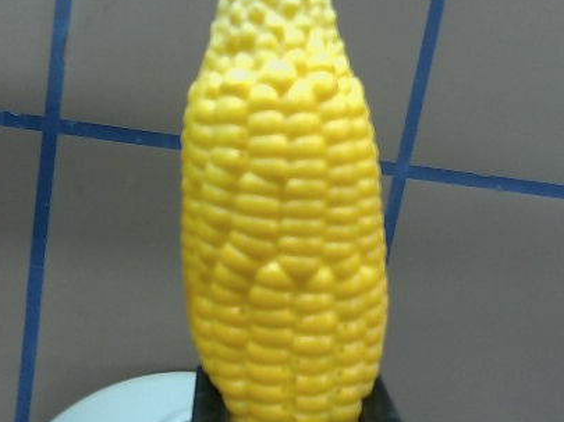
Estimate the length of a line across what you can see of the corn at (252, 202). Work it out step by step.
Actual span ≈ 4.1 cm
Edge pixels: (183, 205), (379, 199)
Span in the image = √((379 − 183)² + (205 − 199)²) = 196 px
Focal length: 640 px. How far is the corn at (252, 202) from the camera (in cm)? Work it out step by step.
Depth = focal length × actual span / span in the image = 640 × 4.1 / 196 = 13.4 cm
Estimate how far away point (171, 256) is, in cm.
44.5
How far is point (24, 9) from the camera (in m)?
0.401
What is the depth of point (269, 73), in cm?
12.5
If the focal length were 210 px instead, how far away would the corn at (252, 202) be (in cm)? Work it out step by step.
Depth = focal length × actual span / span in the image = 210 × 4.1 / 196 = 4.4 cm
